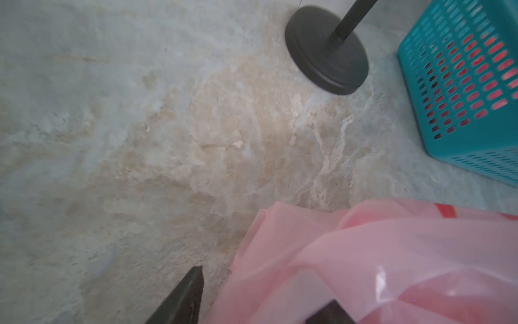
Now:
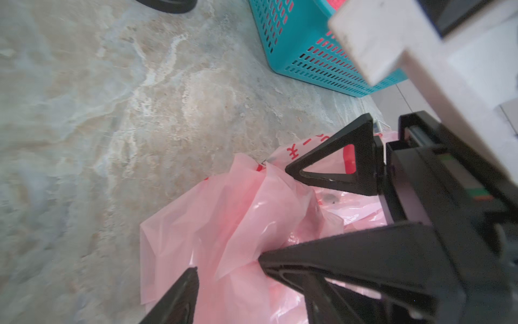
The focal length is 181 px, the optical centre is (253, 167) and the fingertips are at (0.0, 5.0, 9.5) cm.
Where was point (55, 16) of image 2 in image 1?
[266, 107]
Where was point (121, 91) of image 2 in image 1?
[305, 181]
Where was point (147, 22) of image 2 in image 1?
[324, 106]
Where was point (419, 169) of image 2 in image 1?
out of view
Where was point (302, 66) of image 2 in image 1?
[477, 159]
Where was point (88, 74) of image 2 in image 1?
[284, 163]
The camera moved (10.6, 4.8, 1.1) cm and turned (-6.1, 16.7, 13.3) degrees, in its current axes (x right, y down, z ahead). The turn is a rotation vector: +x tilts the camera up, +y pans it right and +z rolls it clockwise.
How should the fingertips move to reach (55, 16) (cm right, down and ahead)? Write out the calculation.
In image 1: (266, 107)
Lens distortion: small
Corrected for the turn = (266, 107) rotated by (6.1, -16.7, -13.3) degrees = (194, 87)
Shift in x = 194 - 55 = 139 px
Pixels from centre = 194 - 253 = -59 px
Depth = (focal length × move right - pixels from centre × move ahead) / shift = (181 × 10.6 - (-59) × 1.1) / 139 = (1918.6 - (-64.9)) / 139 = 1983.5 / 139 = 14.3 cm
Right of the camera ≈ -15.6 cm
Down from the camera ≈ -11.3 cm
Offset = (right, down, depth) - fingertips = (-15.6, -11.3, 14.3) - (0.0, 5.0, 9.5) = (-15.6, -16.3, 4.8) cm
If I closed now, would that point be between the fingertips? no
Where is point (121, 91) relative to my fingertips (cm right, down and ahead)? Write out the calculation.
In image 1: (305, 181)
Lens distortion: small
Corrected for the turn = (305, 181) rotated by (6.1, -16.7, -13.3) degrees = (251, 156)
Shift in x = 251 - 121 = 130 px
Pixels from centre = 251 - 253 = -2 px
Depth = (focal length × move right - pixels from centre × move ahead) / shift = (181 × 10.6 - (-2) × 1.1) / 130 = (1918.6 - (-2.2)) / 130 = 1920.8 / 130 = 14.8 cm
Right of the camera ≈ -10.8 cm
Down from the camera ≈ -5.8 cm
Offset = (right, down, depth) - fingertips = (-10.8, -5.8, 14.8) - (0.0, 5.0, 9.5) = (-10.8, -10.8, 5.3) cm
If I closed now, would that point be between the fingertips? no
